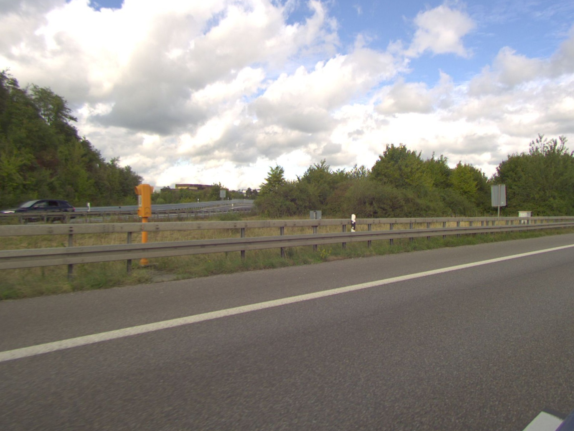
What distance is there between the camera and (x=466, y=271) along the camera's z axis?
30.7 ft

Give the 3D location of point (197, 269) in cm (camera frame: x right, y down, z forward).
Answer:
(-206, 118, 876)

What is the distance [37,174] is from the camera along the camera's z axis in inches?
2166

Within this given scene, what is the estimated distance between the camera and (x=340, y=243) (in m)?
13.1

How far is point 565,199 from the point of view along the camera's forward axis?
37.8m

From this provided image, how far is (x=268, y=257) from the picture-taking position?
1066 cm

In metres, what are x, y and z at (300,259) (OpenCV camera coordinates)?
(0.36, 1.15, 10.30)

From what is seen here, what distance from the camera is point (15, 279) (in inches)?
258

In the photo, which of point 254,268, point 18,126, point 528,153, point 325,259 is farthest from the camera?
point 18,126

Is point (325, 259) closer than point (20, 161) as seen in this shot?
Yes

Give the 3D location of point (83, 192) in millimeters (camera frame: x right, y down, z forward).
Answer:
(-33696, -3727, 62987)

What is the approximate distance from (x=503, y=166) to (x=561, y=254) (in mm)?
38462

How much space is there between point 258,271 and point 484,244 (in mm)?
11442

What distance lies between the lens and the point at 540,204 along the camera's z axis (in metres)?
39.3

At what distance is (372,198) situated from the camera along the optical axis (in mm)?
30212

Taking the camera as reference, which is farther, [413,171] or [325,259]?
[413,171]

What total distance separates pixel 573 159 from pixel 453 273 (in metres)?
45.4

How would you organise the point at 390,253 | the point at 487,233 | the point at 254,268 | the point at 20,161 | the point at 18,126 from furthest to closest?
the point at 18,126
the point at 20,161
the point at 487,233
the point at 390,253
the point at 254,268

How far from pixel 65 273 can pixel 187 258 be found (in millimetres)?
2641

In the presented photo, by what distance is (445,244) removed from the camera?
1527 cm

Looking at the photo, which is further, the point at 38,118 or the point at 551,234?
the point at 38,118

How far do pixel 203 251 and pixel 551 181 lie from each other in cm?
4241

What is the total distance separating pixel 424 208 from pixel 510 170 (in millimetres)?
22535
